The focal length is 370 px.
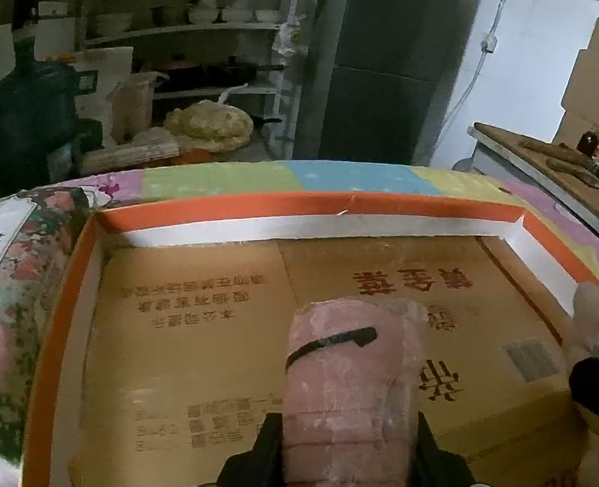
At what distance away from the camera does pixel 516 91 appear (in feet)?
4.694

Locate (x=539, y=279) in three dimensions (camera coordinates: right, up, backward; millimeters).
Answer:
(172, -19, -226)

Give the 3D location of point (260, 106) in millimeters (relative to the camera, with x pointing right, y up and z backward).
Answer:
(-219, 734, -1861)

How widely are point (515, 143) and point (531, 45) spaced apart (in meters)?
0.846

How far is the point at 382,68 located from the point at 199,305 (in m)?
1.810

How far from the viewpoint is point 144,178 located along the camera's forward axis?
0.980ft

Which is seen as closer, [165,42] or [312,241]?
[312,241]

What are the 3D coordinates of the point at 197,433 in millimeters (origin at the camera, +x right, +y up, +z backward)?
(-39, -66, -117)

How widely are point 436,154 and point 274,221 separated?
2.087 metres

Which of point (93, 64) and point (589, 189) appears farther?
point (93, 64)

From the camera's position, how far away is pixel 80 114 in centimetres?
96.7

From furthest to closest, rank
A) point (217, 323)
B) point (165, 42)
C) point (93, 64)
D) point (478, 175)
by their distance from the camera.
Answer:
point (165, 42)
point (93, 64)
point (478, 175)
point (217, 323)

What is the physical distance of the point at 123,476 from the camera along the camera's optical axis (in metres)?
0.099

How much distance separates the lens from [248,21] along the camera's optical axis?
155.5 cm

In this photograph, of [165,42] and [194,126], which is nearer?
[194,126]

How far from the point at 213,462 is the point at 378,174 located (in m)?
0.294

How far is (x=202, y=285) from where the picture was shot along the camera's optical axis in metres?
0.183

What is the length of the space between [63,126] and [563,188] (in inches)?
47.25

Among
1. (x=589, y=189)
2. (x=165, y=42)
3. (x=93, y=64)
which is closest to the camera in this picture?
(x=589, y=189)

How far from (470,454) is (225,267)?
0.489ft

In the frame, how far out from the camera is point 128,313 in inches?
6.41

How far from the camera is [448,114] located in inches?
75.62

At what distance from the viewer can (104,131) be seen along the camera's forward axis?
1.060m
